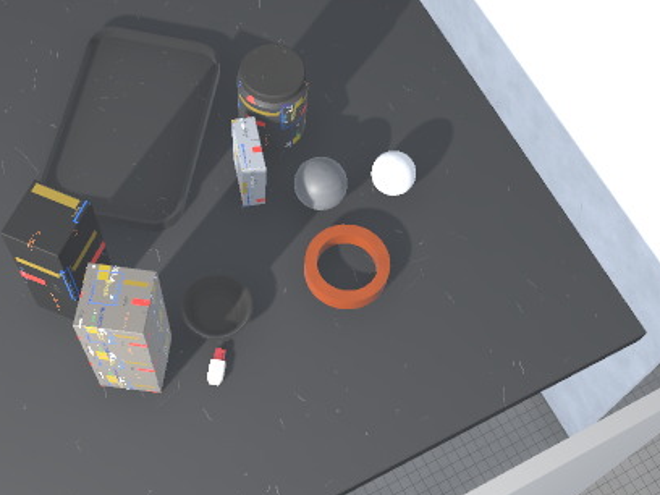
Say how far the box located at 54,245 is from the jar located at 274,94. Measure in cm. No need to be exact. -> 33 centimetres
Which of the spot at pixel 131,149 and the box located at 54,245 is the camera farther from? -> The spot at pixel 131,149
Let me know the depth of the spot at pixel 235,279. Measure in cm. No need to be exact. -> 119 centimetres
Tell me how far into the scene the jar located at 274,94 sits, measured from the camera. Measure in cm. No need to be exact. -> 120 centimetres
